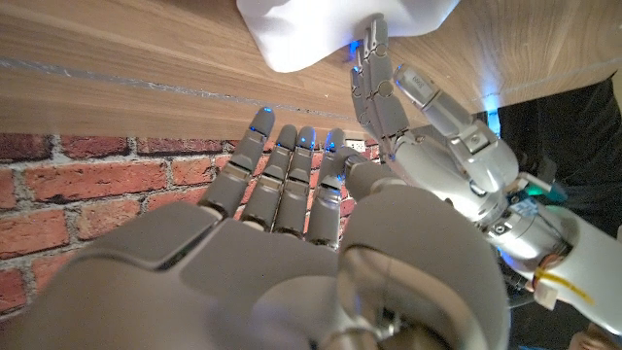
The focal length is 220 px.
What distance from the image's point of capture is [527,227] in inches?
7.85

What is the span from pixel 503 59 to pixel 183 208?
1.462 ft

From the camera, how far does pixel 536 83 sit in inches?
18.37

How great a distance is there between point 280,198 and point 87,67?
0.24 meters

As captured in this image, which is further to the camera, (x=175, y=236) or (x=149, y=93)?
(x=149, y=93)

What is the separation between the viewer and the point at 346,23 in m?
0.19

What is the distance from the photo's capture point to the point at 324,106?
42.1cm

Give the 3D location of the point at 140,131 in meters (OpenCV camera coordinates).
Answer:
(-0.338, -0.091, 0.419)

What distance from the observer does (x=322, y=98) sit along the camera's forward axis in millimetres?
377

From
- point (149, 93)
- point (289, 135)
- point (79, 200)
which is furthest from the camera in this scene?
point (79, 200)

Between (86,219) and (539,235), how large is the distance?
64.9 cm

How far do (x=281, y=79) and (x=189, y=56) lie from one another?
0.11 metres

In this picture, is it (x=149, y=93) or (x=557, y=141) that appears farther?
(x=557, y=141)

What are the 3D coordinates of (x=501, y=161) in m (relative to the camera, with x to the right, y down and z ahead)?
(0.132, -0.013, 0.153)

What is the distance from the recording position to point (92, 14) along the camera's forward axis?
15.1 cm

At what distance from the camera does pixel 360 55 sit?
0.706ft

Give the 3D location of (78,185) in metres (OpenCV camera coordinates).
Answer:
(-0.423, 0.005, 0.387)

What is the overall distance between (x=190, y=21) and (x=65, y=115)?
28.4 cm

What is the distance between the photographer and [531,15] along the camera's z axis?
0.22 m

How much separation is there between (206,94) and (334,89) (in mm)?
190

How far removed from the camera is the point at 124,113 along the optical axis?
1.056 ft

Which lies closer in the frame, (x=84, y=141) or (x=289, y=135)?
(x=289, y=135)

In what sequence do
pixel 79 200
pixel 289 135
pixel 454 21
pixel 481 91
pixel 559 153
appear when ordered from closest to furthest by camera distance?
pixel 289 135 → pixel 454 21 → pixel 79 200 → pixel 481 91 → pixel 559 153
